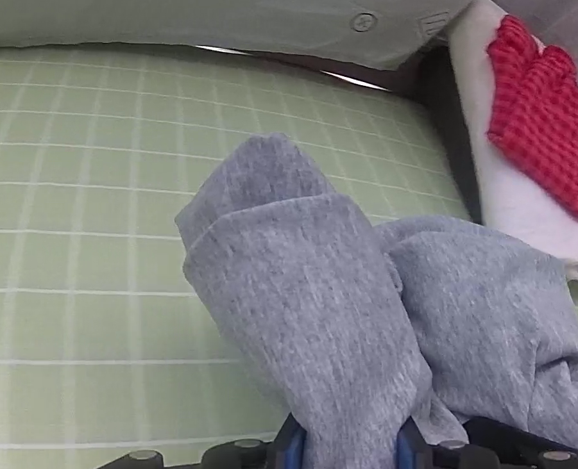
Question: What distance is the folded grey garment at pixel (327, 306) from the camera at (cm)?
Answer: approximately 13.4 cm

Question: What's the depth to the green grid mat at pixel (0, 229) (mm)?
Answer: approximately 307 mm

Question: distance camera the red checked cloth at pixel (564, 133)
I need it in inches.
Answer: approximately 17.7 in

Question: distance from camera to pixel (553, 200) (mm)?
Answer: approximately 440 mm

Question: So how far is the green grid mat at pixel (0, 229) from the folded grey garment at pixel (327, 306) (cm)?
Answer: approximately 28.4 cm

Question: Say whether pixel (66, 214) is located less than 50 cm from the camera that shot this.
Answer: yep

